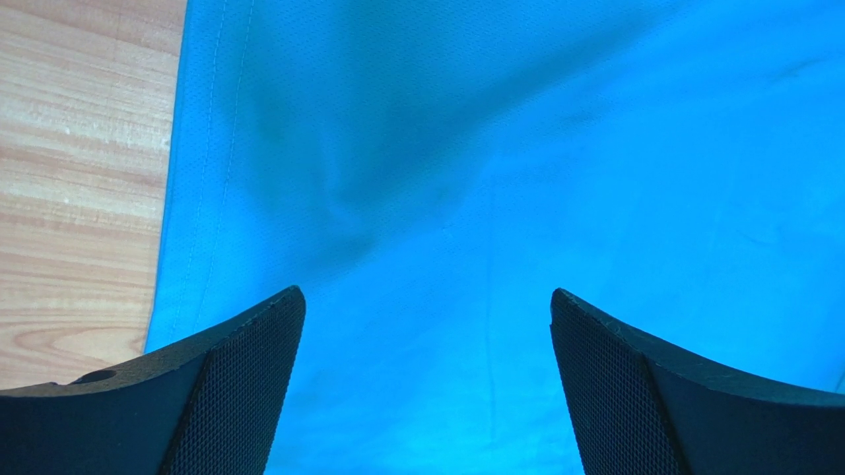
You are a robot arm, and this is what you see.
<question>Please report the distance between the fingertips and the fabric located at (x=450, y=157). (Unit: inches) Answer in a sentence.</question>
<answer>The fingertips are 2.6 in from the fabric.</answer>
